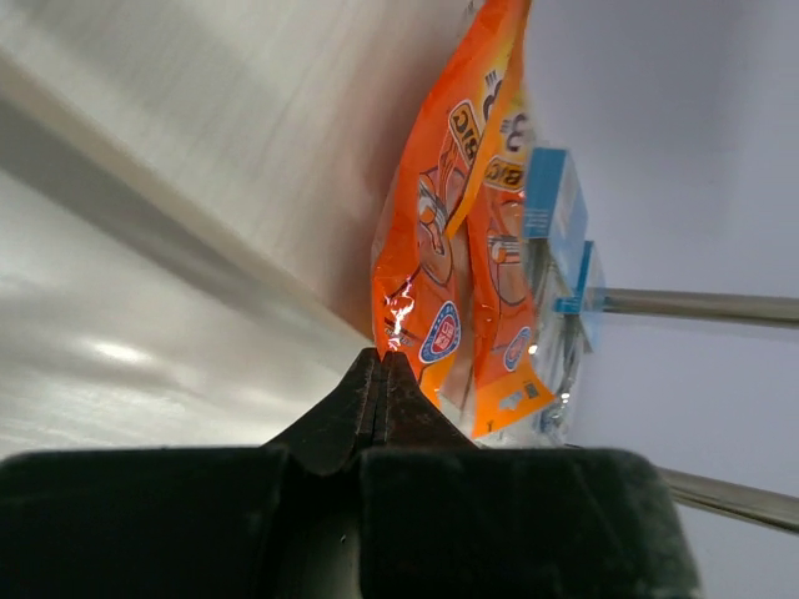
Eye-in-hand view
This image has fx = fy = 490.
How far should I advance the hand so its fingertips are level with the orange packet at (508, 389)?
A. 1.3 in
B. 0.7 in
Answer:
A.
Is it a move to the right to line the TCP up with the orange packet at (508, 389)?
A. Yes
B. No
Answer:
A.
